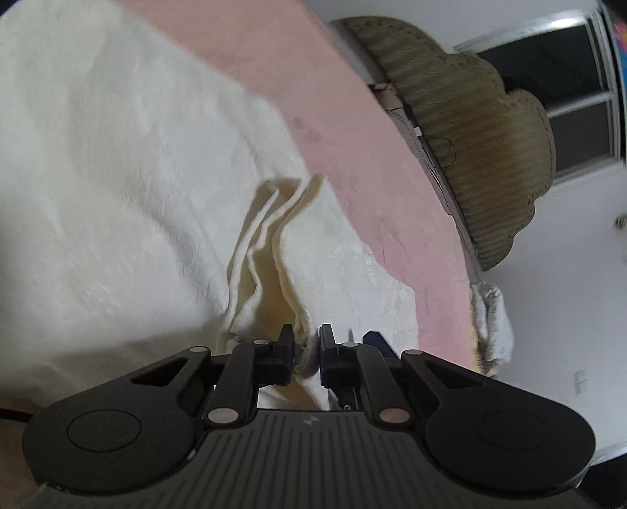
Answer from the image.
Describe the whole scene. A black two-fingered gripper is at a bunched-up fold of white fabric lying over a pink surface. The view is tilted, with a scalloped, ribbed headboard, a window and white walls in the background.
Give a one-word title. Bedding
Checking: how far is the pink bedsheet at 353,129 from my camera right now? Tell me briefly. It's about 17.8 inches away.
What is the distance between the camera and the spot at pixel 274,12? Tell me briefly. Looks like 13.2 inches.
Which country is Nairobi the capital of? Kenya
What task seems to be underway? Handling or folding white fabric
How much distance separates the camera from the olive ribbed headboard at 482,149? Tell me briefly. Maybe 54.2 inches.
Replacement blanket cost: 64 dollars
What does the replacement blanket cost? 64 dollars
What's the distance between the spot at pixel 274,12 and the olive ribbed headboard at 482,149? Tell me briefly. Close to 59.1 inches.
